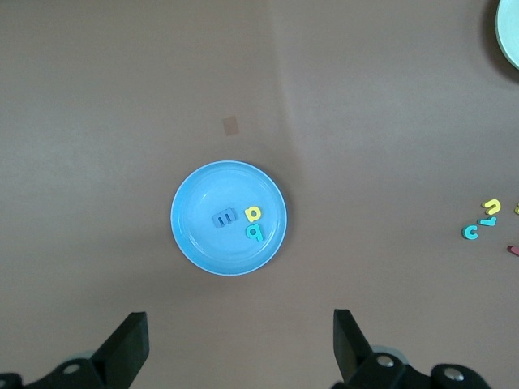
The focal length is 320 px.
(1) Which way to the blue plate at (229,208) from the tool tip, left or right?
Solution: left
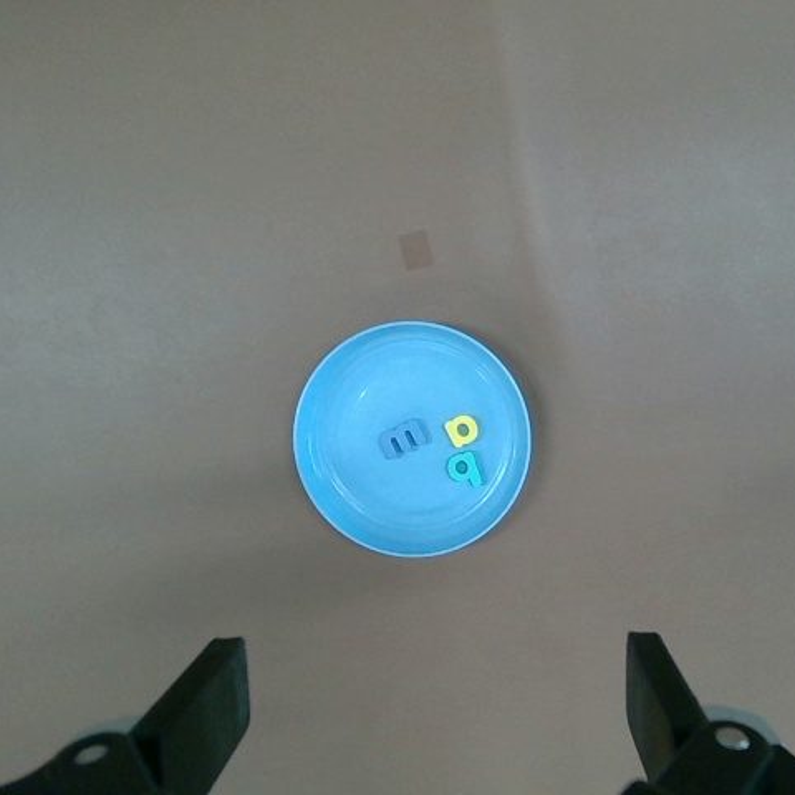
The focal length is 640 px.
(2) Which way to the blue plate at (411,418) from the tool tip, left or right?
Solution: left
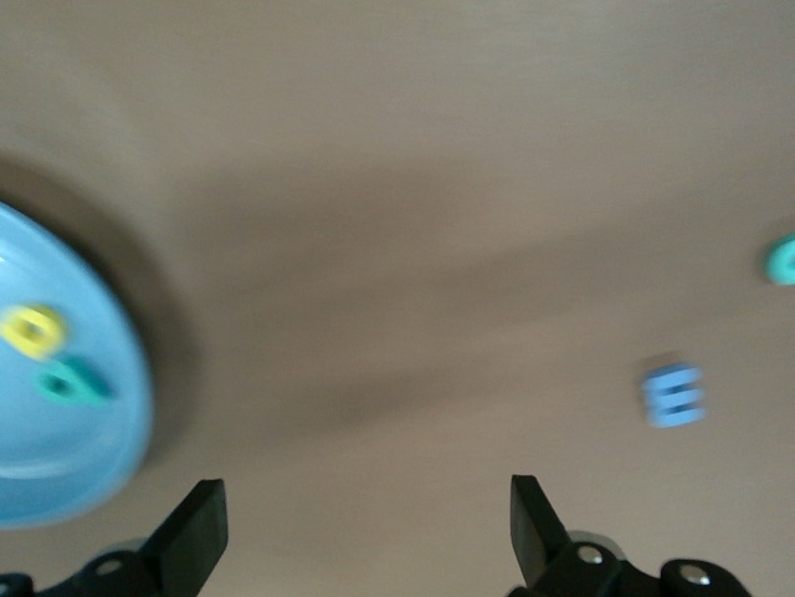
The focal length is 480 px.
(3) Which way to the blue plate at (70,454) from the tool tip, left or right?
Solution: left
